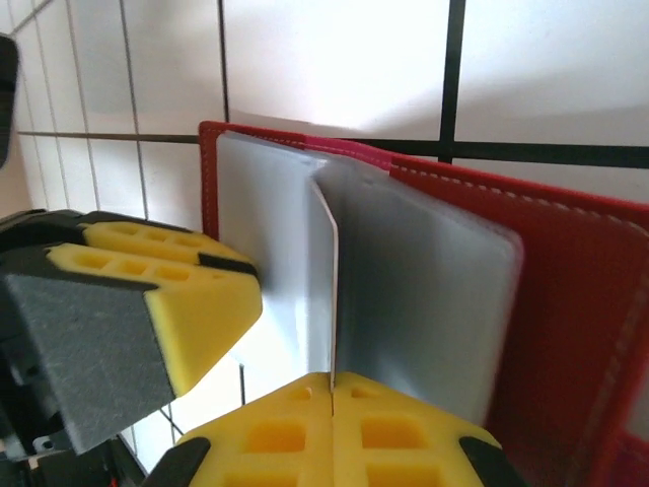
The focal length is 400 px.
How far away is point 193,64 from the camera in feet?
0.570

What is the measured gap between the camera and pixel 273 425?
0.230 ft

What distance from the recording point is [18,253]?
0.113 m

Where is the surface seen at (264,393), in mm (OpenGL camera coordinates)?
(-28, -67, -185)

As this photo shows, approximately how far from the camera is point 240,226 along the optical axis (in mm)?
153

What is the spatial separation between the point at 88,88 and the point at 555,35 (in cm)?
30.2

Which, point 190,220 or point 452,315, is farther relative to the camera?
point 190,220

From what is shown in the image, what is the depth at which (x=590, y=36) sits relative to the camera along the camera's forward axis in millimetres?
73

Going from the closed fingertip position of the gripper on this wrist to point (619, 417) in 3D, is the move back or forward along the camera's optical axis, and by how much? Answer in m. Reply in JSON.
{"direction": "back", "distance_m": 0.017}

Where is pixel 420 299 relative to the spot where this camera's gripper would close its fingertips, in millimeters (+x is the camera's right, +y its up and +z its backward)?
(21, 22, -3)

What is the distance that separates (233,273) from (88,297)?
43mm

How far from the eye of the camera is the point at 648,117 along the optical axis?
0.228 ft

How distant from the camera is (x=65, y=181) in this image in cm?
38.1

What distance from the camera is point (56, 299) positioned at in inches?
4.02

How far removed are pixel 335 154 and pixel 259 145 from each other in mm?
28

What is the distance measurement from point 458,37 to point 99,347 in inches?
4.72

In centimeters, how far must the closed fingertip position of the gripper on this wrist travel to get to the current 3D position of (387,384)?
2.2

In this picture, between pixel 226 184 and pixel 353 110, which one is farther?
pixel 226 184

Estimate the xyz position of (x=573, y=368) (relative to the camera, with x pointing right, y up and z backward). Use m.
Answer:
(0.050, -0.024, -0.080)

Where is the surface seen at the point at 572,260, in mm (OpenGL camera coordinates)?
(48, -2, -76)

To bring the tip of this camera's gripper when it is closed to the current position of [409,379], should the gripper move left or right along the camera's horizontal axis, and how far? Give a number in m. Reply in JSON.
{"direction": "right", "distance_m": 0.020}

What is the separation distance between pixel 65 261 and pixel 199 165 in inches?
3.43

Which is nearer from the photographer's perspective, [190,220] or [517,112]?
[517,112]

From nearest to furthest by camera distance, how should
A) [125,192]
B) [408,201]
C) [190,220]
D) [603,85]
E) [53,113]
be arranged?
[603,85] < [408,201] < [190,220] < [125,192] < [53,113]

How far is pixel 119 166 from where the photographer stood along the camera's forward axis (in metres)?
0.266

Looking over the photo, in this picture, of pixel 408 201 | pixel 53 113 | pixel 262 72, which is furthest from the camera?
pixel 53 113

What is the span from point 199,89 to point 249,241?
3.02 inches
